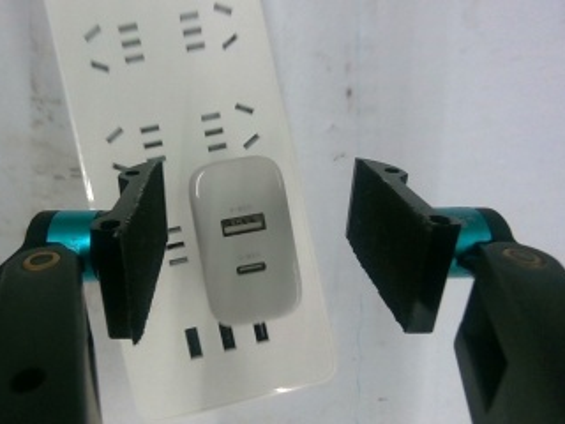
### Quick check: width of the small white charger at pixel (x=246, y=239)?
3.8 cm

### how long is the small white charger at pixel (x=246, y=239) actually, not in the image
6.7 cm

